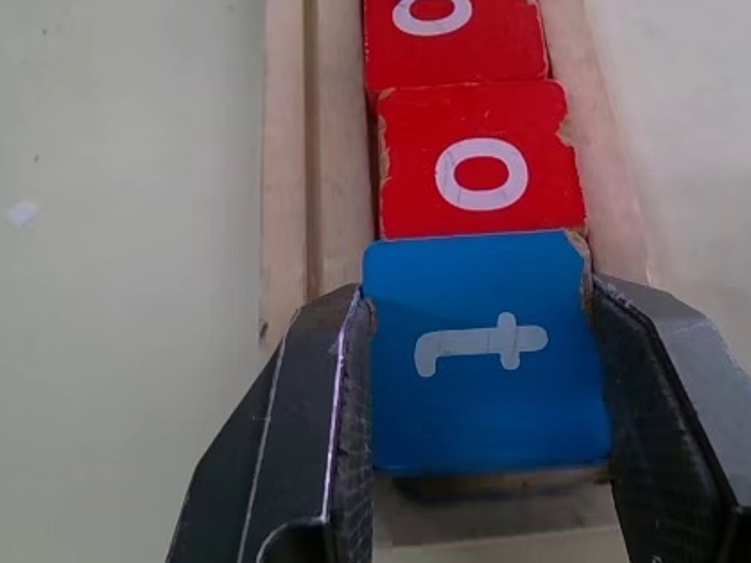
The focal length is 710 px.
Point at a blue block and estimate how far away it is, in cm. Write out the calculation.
Pixel: (486, 364)
Edges: (478, 237), (494, 471)
Size in pixels = sqrt((494 - 478)^2 + (471 - 237)^2) = 235 px
Real size ≈ 3.2 cm
Distance from the camera = focal length * real size / size in pixels = 710 * 3.2 / 235 = 9.7 cm
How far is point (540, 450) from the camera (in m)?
0.086
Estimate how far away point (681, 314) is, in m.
0.079
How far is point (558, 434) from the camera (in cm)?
8.7
